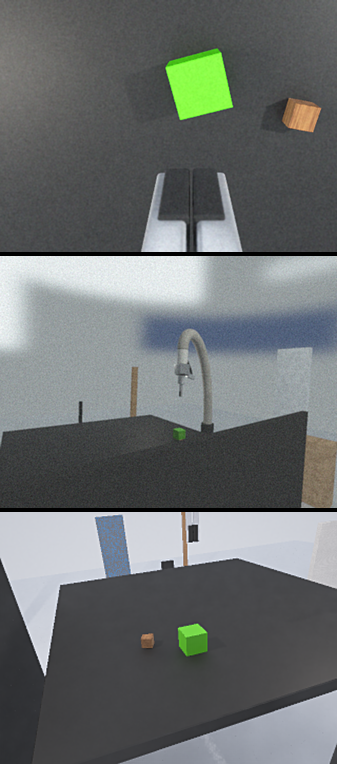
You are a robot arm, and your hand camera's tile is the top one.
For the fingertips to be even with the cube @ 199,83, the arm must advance 18.1 cm.
